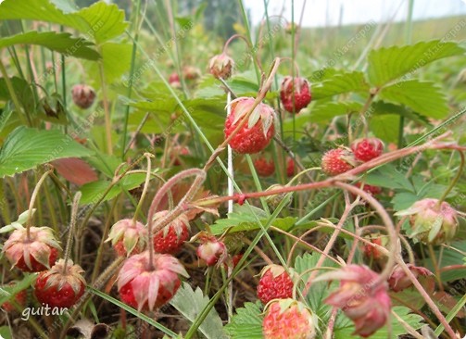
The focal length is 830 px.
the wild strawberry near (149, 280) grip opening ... 13 millimeters
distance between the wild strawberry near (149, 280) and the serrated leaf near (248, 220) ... 40 millimeters
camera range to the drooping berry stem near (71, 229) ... 215 millimeters
